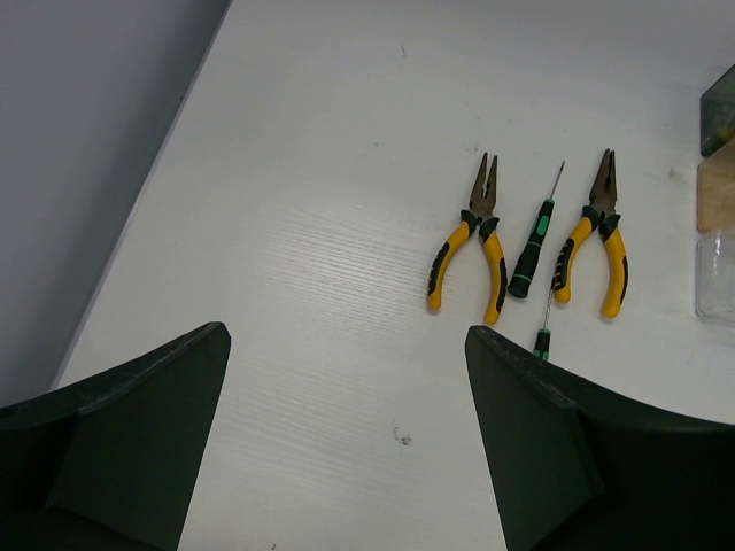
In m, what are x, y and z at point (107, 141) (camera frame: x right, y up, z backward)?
(-0.234, 0.129, -0.407)

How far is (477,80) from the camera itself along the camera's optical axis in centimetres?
45.2

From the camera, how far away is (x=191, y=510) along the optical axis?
34.1cm

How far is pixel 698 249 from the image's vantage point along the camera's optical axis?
39.9 cm

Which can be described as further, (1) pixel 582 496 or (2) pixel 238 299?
(2) pixel 238 299

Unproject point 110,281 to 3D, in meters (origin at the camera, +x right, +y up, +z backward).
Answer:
(-0.221, 0.001, -0.391)

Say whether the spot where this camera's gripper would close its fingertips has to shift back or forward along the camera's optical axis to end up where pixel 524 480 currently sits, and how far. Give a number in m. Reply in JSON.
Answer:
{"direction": "back", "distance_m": 0.052}

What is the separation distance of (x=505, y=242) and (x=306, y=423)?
0.233 meters

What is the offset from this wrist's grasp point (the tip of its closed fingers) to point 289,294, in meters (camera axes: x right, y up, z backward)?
(-0.057, 0.007, -0.239)

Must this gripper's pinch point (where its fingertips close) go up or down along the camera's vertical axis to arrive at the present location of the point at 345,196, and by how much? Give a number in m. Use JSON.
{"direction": "up", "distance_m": 0.096}

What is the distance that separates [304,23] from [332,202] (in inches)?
8.38

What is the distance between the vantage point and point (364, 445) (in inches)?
13.98

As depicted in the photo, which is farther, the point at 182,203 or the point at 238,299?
the point at 182,203

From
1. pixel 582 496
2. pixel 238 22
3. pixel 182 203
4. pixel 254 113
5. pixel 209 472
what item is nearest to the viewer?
pixel 582 496

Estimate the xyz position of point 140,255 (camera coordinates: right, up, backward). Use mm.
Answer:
(-198, 25, -398)

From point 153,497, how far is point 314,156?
368mm

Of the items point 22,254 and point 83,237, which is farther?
point 83,237

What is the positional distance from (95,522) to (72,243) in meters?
0.392

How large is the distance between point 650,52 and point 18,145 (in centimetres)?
58.7

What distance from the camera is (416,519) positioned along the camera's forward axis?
0.341m

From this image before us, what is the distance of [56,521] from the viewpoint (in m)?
0.070

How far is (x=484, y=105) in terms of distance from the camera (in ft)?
1.457

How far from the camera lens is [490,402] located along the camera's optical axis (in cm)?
12.3

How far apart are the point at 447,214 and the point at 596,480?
358 mm

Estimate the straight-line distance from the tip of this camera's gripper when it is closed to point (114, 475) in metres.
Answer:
0.080

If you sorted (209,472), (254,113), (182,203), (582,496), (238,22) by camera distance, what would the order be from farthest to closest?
(238,22) → (254,113) → (182,203) → (209,472) → (582,496)

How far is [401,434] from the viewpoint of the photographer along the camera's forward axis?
0.358 metres
